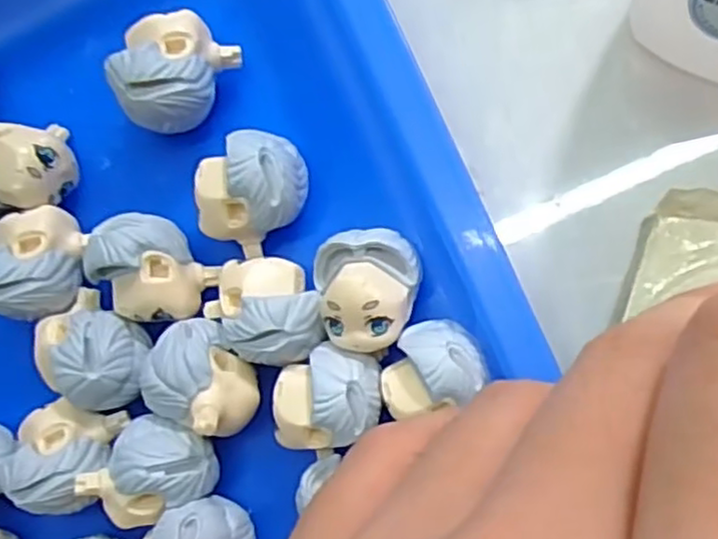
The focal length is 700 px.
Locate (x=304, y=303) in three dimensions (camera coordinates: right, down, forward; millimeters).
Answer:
(-11, 8, 161)

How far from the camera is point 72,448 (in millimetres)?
170

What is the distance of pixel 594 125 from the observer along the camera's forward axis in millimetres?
174

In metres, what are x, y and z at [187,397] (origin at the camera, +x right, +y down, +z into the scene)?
(-0.037, 0.029, 0.162)

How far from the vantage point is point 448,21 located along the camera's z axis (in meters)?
0.182

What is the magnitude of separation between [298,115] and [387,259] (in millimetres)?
51

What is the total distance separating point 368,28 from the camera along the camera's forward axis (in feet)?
0.524

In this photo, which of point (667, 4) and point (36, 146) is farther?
point (36, 146)

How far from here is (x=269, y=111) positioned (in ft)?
0.616

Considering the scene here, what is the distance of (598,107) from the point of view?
0.569ft

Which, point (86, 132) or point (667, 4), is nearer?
point (667, 4)

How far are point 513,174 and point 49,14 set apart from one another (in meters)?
0.132

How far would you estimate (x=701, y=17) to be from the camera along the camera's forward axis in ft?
0.480

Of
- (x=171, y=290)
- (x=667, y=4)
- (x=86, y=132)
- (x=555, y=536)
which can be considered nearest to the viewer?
(x=555, y=536)

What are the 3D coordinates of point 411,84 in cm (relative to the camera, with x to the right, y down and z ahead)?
(1.2, -3.9, 15.6)

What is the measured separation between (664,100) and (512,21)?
0.141 feet

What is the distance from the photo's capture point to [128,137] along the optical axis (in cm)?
19.7

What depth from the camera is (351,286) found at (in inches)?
6.03

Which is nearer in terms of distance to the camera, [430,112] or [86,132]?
[430,112]

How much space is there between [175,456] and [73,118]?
95 millimetres

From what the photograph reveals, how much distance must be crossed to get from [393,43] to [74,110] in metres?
0.091

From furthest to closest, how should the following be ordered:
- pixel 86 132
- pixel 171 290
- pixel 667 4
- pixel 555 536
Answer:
pixel 86 132
pixel 171 290
pixel 667 4
pixel 555 536

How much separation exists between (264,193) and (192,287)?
3.0cm
